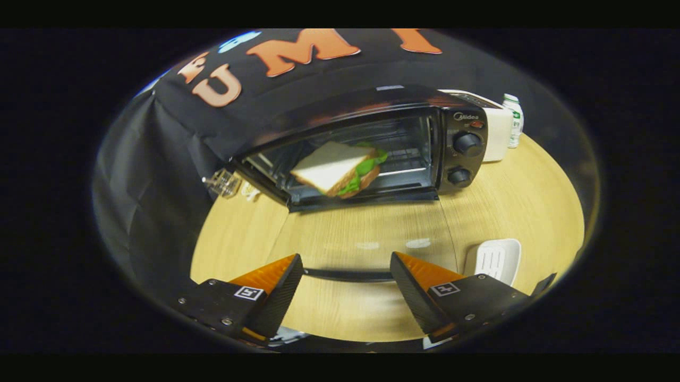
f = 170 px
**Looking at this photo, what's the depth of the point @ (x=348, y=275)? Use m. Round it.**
0.26

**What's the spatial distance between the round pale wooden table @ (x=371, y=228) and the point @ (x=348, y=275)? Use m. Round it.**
0.10

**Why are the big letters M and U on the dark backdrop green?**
They aren't green; those letters are orange.

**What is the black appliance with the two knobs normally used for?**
Toasting or baking food

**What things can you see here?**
A toaster oven with a sandwich in it, a white dish, a bottle and some orange letters on dark cloth, with gripper fingers in front.

